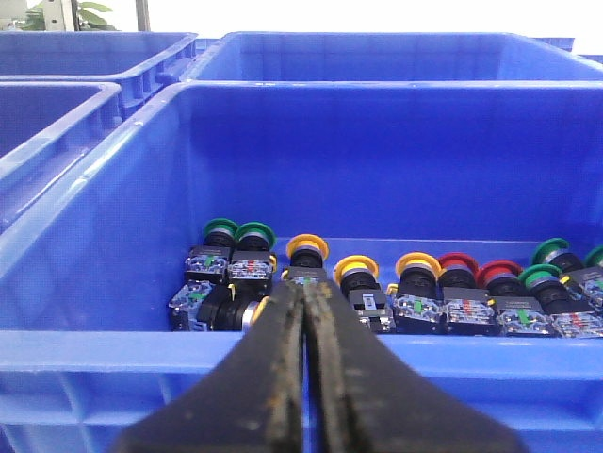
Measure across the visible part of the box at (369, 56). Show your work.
Actual size ≈ 42.8 cm
Edge pixels: (200, 56), (572, 56)
Size in the image = 572 - 200 = 372 px
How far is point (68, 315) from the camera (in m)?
0.215
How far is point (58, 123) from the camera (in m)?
0.317
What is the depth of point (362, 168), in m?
0.435
